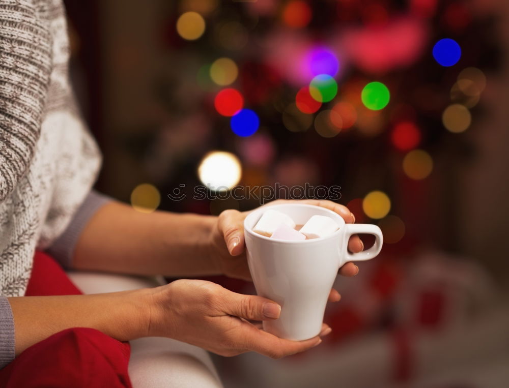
What's the z-distance of the white ceramic mug at [302, 268] from the camera?
Around 64.8 centimetres.
Is the spot at [322, 264] out past 100 centimetres from the camera?
No.
Work out how far the marshmallow at [272, 222] is from the camera's viewpoint.
Around 68.0 centimetres.
How much distance separates the camera from the spot at [273, 311]?
Around 67.7 centimetres.
Let me know the depth of the spot at [26, 108].
Around 70.4 centimetres.
